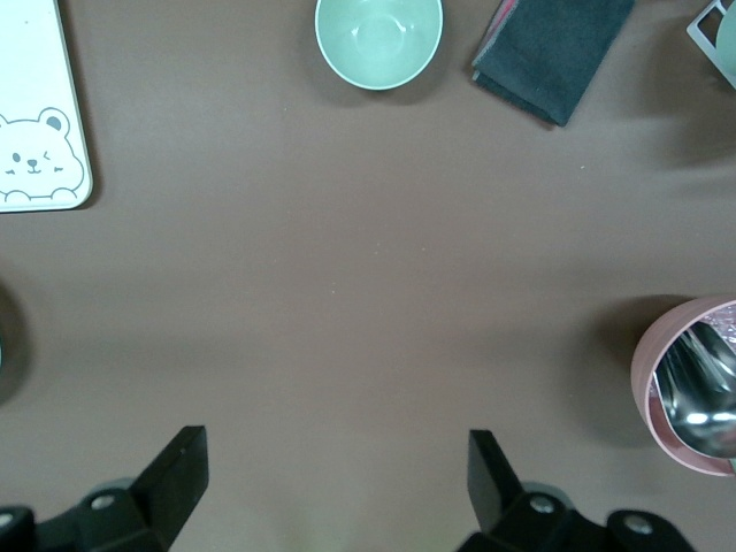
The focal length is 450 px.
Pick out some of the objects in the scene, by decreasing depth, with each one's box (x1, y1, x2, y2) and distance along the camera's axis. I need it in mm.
- white bear tray: [0, 0, 92, 212]; 505 mm
- metal ladle: [654, 322, 736, 473]; 474 mm
- mint green bowl: [315, 0, 443, 90]; 453 mm
- pink bowl: [631, 296, 736, 477]; 452 mm
- dark green cloth: [473, 0, 635, 126]; 440 mm

